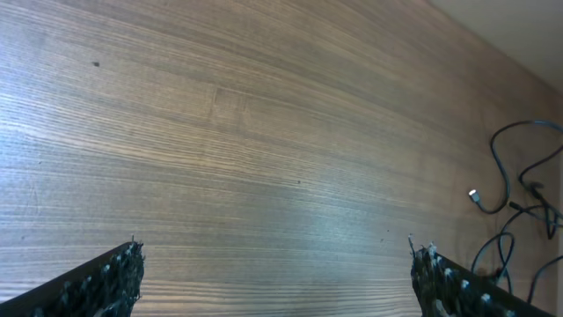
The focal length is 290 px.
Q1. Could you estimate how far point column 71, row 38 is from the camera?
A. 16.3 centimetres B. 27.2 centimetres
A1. B. 27.2 centimetres

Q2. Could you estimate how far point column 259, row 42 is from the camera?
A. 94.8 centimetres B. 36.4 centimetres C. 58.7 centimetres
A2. B. 36.4 centimetres

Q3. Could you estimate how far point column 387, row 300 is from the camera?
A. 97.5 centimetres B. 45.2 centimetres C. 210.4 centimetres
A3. B. 45.2 centimetres

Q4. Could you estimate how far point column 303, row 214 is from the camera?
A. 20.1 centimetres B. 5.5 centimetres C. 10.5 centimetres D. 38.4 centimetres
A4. D. 38.4 centimetres

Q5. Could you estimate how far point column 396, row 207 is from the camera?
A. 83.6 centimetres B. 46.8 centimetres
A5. B. 46.8 centimetres

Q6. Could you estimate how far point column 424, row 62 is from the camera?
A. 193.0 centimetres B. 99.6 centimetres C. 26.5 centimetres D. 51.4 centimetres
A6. D. 51.4 centimetres

